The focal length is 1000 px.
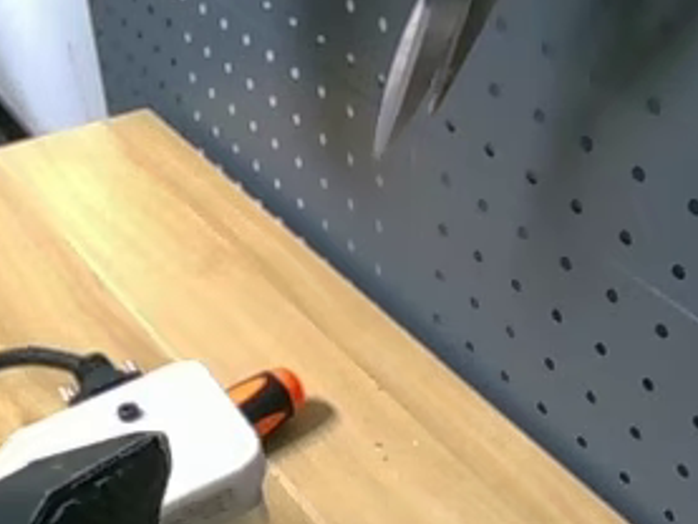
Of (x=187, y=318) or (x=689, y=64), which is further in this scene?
(x=187, y=318)

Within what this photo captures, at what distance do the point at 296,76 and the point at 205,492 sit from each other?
0.33 metres

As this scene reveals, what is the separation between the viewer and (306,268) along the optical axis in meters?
0.52

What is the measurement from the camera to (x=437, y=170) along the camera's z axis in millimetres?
448

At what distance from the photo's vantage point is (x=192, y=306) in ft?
1.63

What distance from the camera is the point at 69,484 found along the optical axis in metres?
0.08

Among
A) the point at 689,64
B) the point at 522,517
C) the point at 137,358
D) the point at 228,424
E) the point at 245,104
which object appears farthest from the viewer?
the point at 245,104

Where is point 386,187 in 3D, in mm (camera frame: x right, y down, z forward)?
(19, -35, 490)

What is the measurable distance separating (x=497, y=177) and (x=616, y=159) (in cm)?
7.2

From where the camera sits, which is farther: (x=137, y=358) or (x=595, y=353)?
(x=137, y=358)

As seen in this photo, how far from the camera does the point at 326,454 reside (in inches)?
16.14

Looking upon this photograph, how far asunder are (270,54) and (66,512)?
48.8 centimetres

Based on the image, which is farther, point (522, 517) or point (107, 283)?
point (107, 283)

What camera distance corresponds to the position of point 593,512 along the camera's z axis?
37.7cm

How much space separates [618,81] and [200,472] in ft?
0.63

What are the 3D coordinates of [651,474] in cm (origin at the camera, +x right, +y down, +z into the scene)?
(12.0, 8.4, 38.4)

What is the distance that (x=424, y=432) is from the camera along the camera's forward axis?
1.366ft

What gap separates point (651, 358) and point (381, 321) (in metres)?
0.15

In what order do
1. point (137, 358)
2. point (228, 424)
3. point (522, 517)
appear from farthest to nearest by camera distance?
1. point (137, 358)
2. point (522, 517)
3. point (228, 424)

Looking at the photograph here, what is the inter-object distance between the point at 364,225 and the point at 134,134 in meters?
0.20

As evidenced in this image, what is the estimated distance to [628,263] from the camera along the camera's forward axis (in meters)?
0.36

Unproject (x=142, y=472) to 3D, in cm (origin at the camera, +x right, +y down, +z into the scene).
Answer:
(-1.9, 2.0, 9.4)

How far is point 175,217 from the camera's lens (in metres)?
0.57
